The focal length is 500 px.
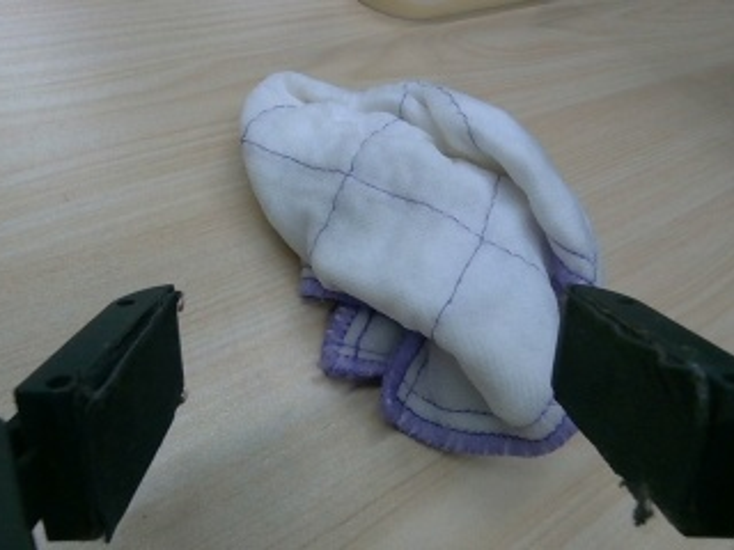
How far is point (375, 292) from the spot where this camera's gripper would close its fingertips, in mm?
23

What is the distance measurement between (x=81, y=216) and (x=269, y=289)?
0.203 feet

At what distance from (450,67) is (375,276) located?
0.175 m

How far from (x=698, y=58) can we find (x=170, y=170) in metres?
0.377

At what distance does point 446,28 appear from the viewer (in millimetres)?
291

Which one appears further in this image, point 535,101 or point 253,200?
point 535,101

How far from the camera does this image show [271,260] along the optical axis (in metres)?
0.158

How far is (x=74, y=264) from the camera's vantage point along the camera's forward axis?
13.5 cm

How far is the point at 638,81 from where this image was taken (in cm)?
31.6

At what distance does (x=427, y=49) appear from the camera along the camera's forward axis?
0.271 m

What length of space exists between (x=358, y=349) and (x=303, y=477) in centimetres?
3.9

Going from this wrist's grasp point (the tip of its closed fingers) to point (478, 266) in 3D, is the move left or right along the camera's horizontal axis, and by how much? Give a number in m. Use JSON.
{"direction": "right", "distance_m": 0.028}

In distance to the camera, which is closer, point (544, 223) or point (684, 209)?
point (544, 223)

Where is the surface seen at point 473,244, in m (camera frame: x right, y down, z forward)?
(0.029, -0.009, 0.140)

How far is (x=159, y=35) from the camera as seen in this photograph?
211 millimetres

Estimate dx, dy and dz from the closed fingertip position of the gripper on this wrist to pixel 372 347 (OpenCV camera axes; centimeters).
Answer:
(0.0, 1.5, 3.5)

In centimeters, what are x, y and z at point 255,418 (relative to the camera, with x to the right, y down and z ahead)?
(-2.9, 3.7, 12.6)

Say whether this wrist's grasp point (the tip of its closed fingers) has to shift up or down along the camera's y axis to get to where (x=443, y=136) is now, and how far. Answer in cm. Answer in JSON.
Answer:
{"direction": "up", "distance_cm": 4.9}

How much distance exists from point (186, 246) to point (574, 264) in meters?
0.115

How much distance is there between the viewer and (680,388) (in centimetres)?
6.9

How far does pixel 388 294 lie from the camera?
134mm

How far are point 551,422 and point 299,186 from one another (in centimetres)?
9.9

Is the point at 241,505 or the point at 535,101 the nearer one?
the point at 241,505

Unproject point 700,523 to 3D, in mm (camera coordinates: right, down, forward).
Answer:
(44, 33, 70)

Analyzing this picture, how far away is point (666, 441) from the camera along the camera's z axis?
0.072 m

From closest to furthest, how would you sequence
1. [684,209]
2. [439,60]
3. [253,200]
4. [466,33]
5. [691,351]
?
1. [691,351]
2. [253,200]
3. [684,209]
4. [439,60]
5. [466,33]

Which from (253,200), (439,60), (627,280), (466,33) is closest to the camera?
(253,200)
